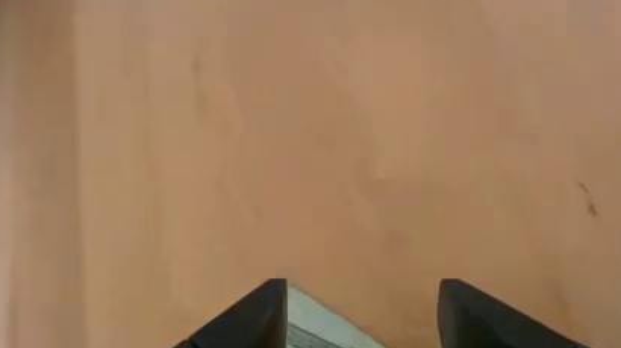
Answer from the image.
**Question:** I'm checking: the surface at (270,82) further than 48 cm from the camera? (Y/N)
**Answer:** N

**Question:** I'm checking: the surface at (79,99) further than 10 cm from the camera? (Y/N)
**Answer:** Y

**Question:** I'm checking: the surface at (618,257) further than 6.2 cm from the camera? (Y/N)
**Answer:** Y

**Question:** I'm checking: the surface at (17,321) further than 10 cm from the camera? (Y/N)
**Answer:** Y

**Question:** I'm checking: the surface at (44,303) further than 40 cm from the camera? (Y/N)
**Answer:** N

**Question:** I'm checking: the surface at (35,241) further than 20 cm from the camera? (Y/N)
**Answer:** Y

